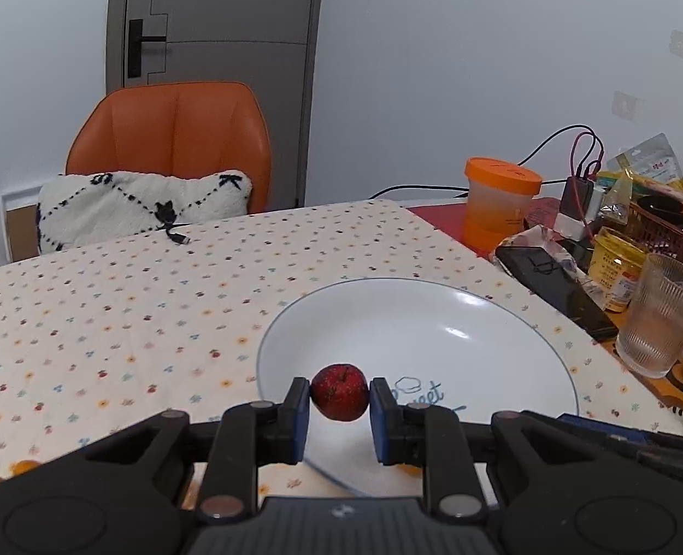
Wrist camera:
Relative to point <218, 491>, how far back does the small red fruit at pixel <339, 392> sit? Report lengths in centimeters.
About 7.8 cm

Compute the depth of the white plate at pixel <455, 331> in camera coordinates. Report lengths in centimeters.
About 31.2 cm

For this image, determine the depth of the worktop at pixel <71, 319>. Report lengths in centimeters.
About 30.2 cm

